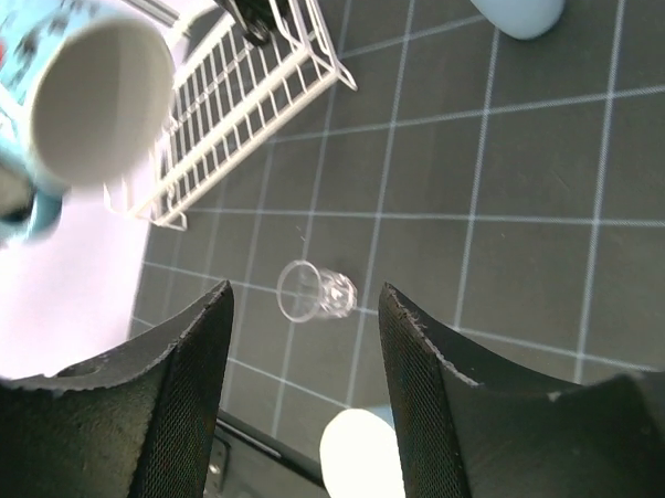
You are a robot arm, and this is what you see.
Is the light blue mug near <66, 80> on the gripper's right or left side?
Left
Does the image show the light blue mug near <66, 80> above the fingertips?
Yes
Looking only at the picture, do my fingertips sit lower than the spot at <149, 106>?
Yes
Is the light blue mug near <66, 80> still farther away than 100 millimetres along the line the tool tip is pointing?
No
